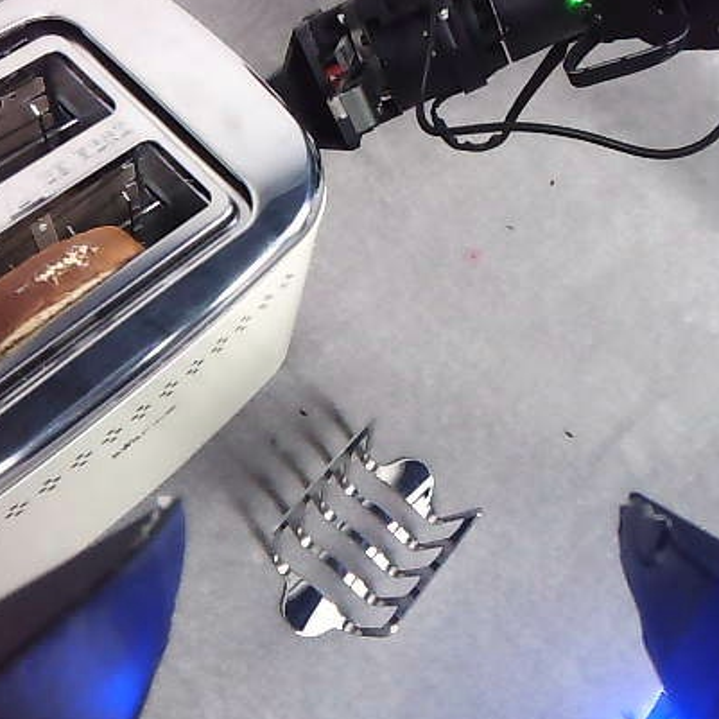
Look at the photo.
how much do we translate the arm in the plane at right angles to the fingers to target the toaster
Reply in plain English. Along its own axes, the gripper should go toward the toaster by 13.2 centimeters left and 5.2 centimeters up.
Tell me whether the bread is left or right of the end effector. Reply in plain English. Horizontally, the bread is offset from the gripper to the left.
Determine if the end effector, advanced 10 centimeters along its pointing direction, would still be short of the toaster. Yes.
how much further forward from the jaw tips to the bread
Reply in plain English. Along where the gripper points, the separation between its tips and the bread is 16.4 centimeters.
